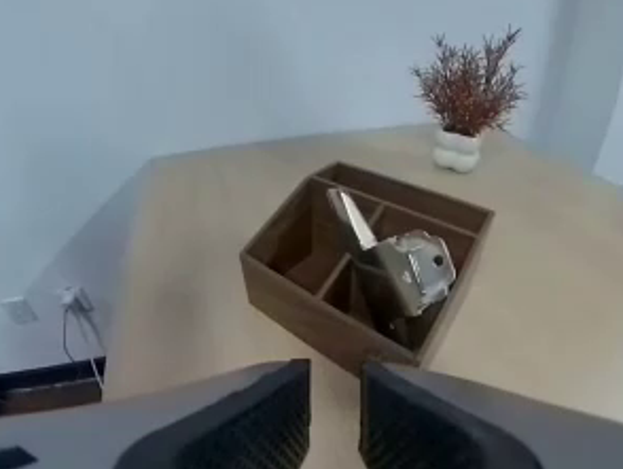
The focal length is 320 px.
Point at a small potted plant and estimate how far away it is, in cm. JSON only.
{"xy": [469, 90], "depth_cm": 51.5}
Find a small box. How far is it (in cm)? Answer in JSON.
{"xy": [291, 293], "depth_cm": 25.8}
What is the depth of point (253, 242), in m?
0.294
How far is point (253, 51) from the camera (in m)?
0.624
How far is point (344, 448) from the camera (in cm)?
20.9
